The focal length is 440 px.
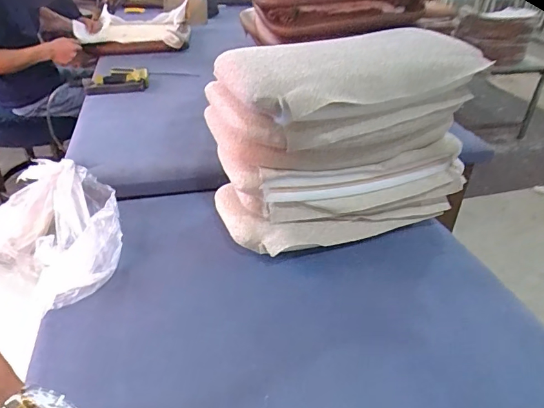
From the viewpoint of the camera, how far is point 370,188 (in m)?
0.784

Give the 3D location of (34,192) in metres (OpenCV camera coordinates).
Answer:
(-0.561, -0.028, 1.029)

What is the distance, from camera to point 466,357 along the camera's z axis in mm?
598

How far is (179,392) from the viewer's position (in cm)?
56.7

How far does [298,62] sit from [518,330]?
0.523 metres

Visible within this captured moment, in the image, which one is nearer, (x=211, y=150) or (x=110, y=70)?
(x=211, y=150)

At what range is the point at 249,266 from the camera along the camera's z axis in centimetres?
79.6

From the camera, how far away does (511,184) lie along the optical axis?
8.483 ft

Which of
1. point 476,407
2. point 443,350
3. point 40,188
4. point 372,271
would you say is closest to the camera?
point 476,407

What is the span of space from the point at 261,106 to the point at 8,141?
5.461 ft

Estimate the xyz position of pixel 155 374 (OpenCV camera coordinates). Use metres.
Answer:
(-0.157, 0.229, 0.586)

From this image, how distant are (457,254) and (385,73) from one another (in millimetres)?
368

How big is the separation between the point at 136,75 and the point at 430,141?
108.3 centimetres

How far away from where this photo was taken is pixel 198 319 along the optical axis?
2.241 feet

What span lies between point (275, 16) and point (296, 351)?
0.765 meters

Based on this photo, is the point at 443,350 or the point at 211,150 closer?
the point at 443,350

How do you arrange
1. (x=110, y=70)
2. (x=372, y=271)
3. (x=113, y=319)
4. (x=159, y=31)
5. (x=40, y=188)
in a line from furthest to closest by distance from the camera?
(x=159, y=31), (x=110, y=70), (x=40, y=188), (x=372, y=271), (x=113, y=319)

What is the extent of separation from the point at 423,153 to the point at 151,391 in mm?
571

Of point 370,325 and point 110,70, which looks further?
point 110,70

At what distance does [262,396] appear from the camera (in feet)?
1.871

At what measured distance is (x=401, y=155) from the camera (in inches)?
29.64

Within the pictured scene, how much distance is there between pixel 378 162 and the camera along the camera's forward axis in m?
0.747

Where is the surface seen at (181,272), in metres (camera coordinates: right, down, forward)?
(-0.163, 0.123, 0.781)
